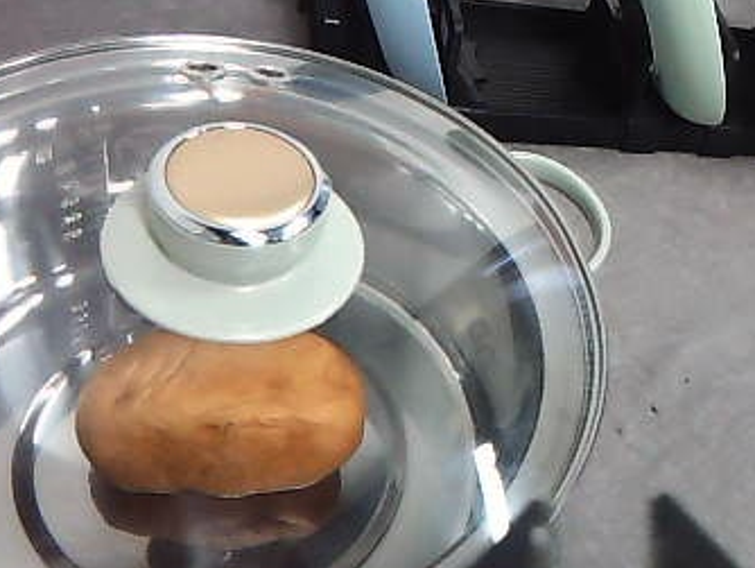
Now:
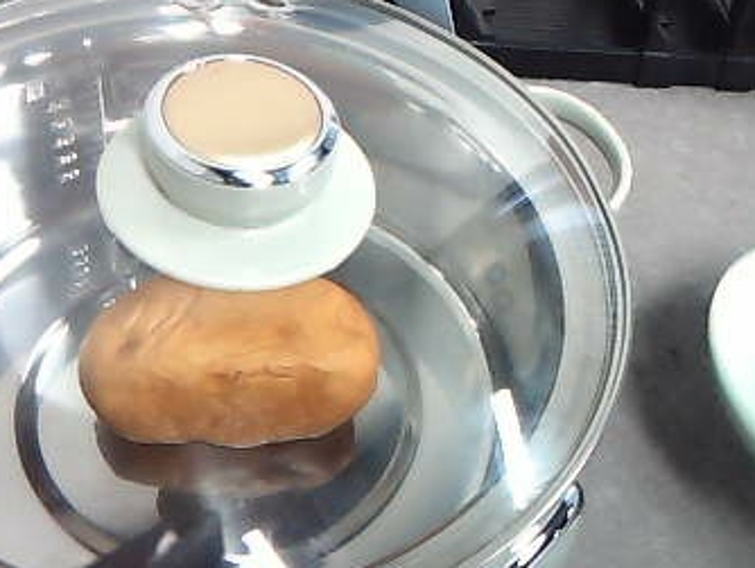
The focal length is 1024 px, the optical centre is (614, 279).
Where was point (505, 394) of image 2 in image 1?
[487, 448]
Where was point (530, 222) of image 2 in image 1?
[513, 282]
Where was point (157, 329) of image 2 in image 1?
[153, 380]
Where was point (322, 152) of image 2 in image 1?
[314, 213]
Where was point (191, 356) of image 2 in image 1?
[184, 407]
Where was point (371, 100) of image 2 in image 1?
[363, 165]
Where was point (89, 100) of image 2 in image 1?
[94, 163]
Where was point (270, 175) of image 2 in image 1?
[264, 234]
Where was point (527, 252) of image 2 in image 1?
[510, 310]
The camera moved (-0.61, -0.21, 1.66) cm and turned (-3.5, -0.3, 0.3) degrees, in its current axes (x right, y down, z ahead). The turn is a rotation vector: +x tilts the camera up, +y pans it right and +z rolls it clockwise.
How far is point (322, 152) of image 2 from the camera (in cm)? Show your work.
In image 1: (314, 213)
Lens distortion: small
With the camera's turn undone = (314, 213) rotated by (3.5, 0.3, -0.3) degrees = (318, 152)
Parallax in x = 318 - 322 = -4 px, too small to triangulate
Estimated depth ~ 26.7 cm
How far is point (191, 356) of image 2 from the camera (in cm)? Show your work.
In image 1: (184, 407)
Lens distortion: small
With the camera's turn undone = (184, 407) rotated by (3.5, 0.3, -0.3) degrees = (193, 346)
Parallax in y = 346 - 356 = -10 px
Pixels from centre = 346 - 279 = 67 px
Depth = (focal length * move down - pixels from centre * move ahead) / parallax = (1024 * (-0.21) - 67 * 1.66) / (-10) = (-215.04 - 111.22) / (-10) = -326.26 / (-10) = 32.6 cm
